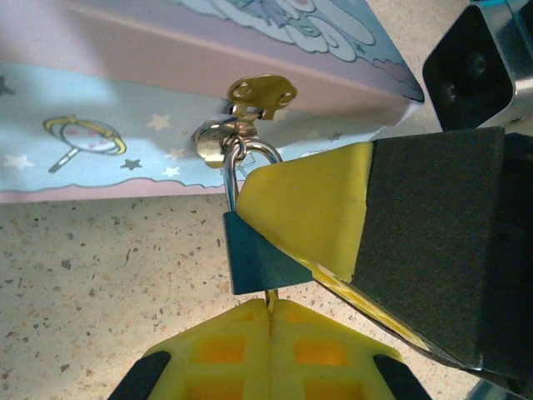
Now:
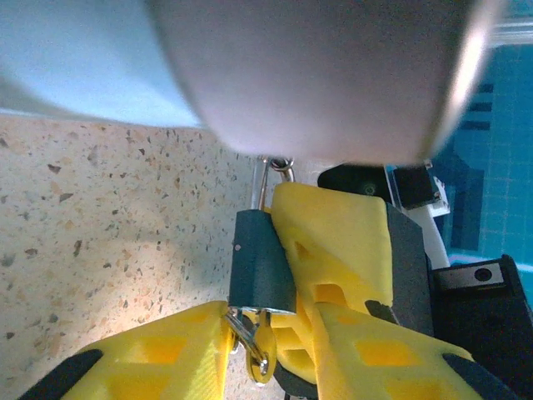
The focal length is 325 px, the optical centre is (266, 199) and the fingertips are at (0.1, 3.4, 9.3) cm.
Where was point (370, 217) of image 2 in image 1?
[339, 178]
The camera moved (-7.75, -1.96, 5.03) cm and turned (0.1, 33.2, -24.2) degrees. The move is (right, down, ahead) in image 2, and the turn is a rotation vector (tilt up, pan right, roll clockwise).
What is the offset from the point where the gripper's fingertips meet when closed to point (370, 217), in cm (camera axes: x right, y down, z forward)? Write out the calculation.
Match in image 1: (339, 178)
Lens distortion: small
With the camera's turn undone = (339, 178) rotated by (-0.1, -33.2, 24.2) degrees = (153, 170)
Disparity in x = 153 - 370 = -217 px
Pixels from centre = 153 - 266 = -113 px
Depth = (focal length * move right - pixels from centre * move ahead) / disparity = (325 * (-7.75) - (-113) * 5.03) / (-217) = (-2518.75 - (-568.39)) / (-217) = -1950.36 / (-217) = 9.0 cm
Right of the camera = (x - centre x) * depth / focal length = (370 - 266) * 9.0 / 325 = 2.9 cm
Down from the camera = (y - centre y) * depth / focal length = (217 - 199) * 9.0 / 325 = 0.5 cm
From the fingertips = (right, down, depth) - fingertips = (2.9, 0.5, 9.0) - (0.1, 3.4, 9.3) = (2.8, -2.9, -0.3) cm
If I closed now, would that point be between the fingertips? no
